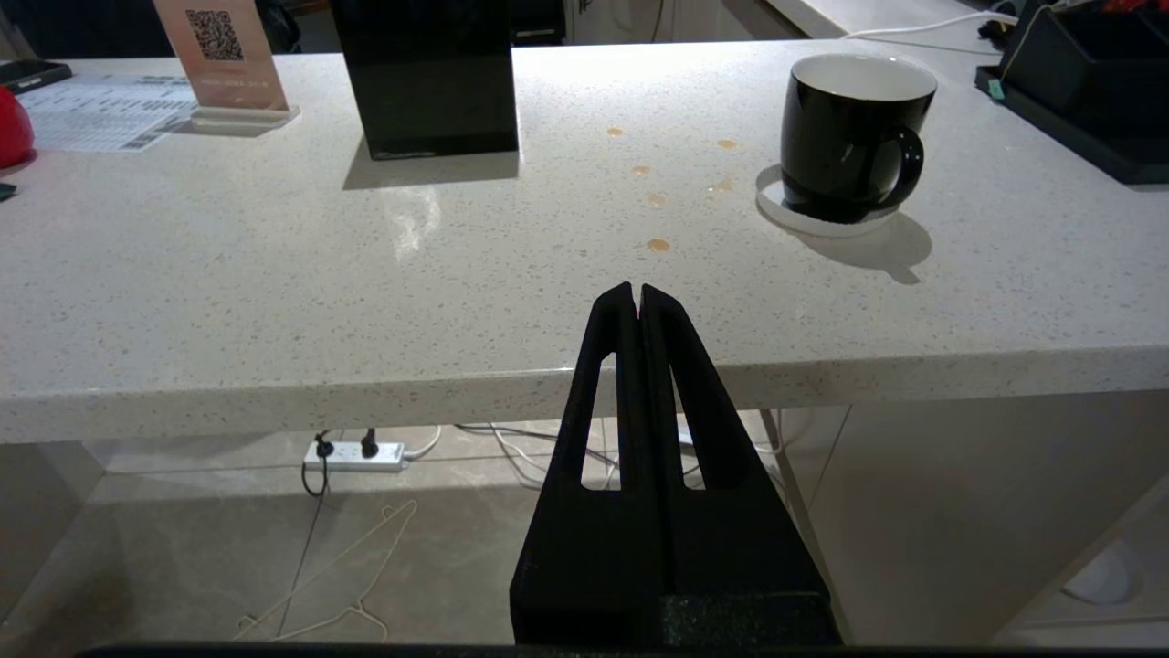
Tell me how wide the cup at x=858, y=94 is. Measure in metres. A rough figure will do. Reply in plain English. The span of the cup at x=858, y=94 from edge to edge is 0.09 m.
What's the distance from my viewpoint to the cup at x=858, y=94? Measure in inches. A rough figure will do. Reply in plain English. In this image, the depth of the cup at x=858, y=94 is roughly 15 in.
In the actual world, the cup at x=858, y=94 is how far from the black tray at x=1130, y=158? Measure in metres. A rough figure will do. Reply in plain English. The vector from the cup at x=858, y=94 to the black tray at x=1130, y=158 has a length of 0.27 m.
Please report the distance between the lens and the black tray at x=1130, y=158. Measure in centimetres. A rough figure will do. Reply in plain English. The camera is separated from the black tray at x=1130, y=158 by 47 cm.
